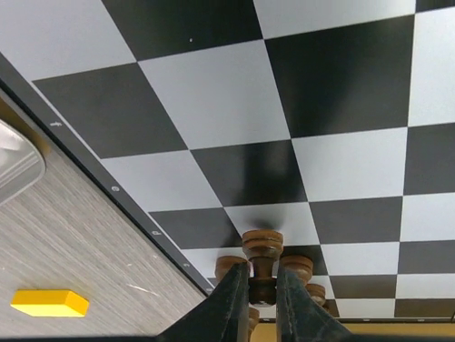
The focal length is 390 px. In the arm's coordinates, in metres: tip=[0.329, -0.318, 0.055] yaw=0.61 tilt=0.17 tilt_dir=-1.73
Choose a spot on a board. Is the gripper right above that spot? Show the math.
Board: at (445, 155)
Where the gripper would land: (263, 230)
Gap right in the image ≈ 0.052 m
Gap up in the image ≈ 0.052 m
Image right, in the arm's axes = (cos(yaw), sin(yaw)) = (cos(0.61), sin(0.61)) = (0.820, 0.573)
Image up, in the arm's axes = (-sin(yaw), cos(yaw)) = (-0.573, 0.820)
Move = gap right × image right + gap up × image up = 0.052 × (0.820, 0.573) + 0.052 × (-0.573, 0.820) = (0.013, 0.072) m
Target = tip + move = (0.329, -0.318) + (0.013, 0.072) = (0.342, -0.246) m
Length of the move = √(0.013² + 0.072²) = 0.073 m
Lined up (within 0.02 m)? 0.073 ≥ 0.02, so no
